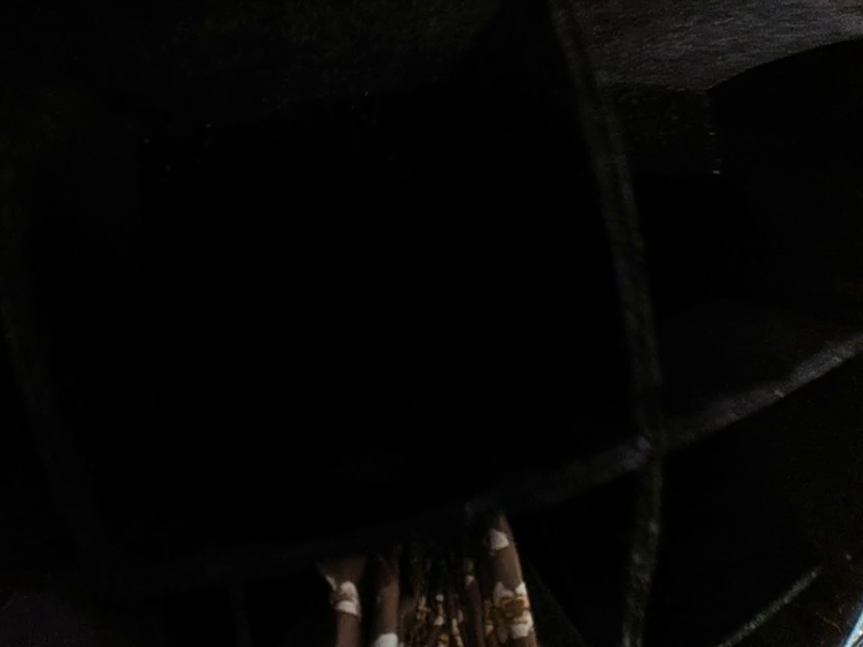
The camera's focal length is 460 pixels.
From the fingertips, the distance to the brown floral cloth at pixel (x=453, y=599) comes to 0.030 metres.
